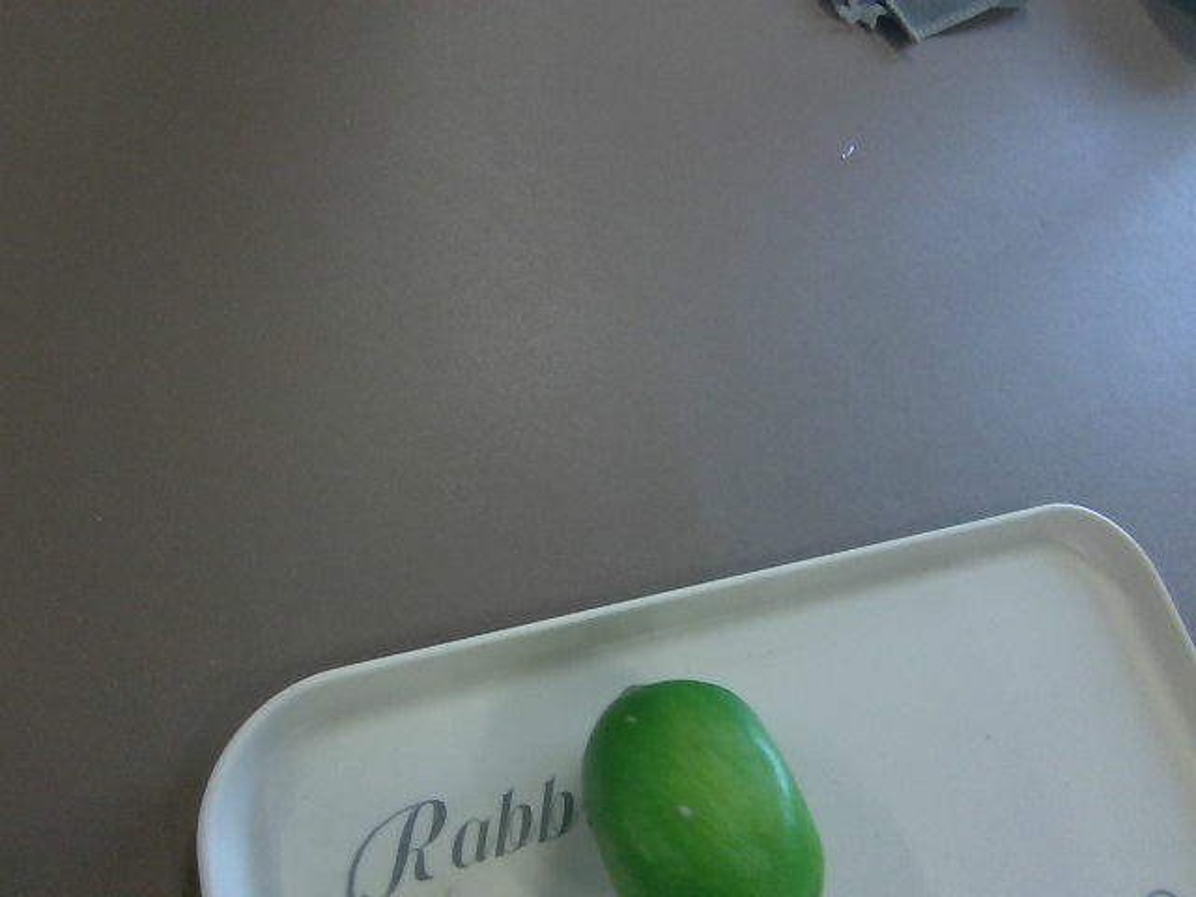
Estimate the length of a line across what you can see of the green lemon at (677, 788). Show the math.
True span ≈ 5.0 cm
Endpoints: (583, 788), (798, 788)
Span in pixels = 798 − 583 = 215 px
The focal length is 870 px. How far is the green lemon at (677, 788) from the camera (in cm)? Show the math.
Distance = focal length × true span / span in pixels = 870 × 5.0 / 215 = 20.2 cm
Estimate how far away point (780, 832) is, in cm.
19.1
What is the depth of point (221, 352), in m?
0.25
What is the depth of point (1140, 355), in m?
0.36
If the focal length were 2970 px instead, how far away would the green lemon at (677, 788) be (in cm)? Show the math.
Distance = focal length × true span / span in pixels = 2970 × 5.0 / 215 = 69.1 cm
